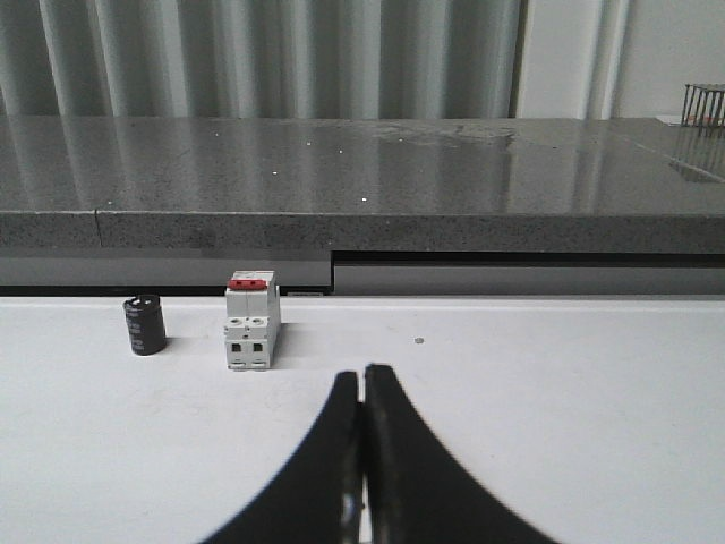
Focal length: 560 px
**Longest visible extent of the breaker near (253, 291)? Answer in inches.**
3.2 in

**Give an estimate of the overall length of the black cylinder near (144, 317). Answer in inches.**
2.1 in

